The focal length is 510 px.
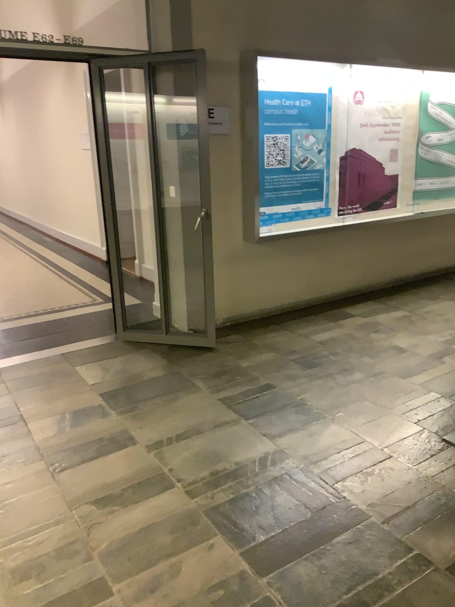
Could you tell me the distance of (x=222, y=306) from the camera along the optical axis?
4426mm

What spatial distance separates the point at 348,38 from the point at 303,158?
1157 mm

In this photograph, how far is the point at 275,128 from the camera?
14.0 ft

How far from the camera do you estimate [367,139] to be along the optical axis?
4.79 m

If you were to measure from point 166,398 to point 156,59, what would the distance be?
7.50 ft

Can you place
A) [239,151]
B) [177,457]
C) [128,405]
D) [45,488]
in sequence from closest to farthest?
[45,488], [177,457], [128,405], [239,151]

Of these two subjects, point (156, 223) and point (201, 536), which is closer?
point (201, 536)

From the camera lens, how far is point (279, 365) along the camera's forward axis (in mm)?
3619

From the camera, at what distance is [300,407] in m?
3.01

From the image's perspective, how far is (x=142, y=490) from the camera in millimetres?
2297

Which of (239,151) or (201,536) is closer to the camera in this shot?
(201,536)

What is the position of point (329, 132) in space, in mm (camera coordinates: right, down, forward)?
(935, -1490, 4590)

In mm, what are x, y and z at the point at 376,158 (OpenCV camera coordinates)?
(1452, -1332, 4879)

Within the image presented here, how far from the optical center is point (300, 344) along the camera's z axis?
13.1 feet

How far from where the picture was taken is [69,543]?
2.01m

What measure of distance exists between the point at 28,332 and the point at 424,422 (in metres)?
3.17

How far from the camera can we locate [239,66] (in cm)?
399

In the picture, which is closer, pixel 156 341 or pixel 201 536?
pixel 201 536

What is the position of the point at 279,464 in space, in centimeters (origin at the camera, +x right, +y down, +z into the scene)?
(26, 82, 246)

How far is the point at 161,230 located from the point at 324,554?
296 cm

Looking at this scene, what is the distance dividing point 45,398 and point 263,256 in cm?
225

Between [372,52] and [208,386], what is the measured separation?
135 inches

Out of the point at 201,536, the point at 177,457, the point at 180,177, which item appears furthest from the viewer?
the point at 180,177
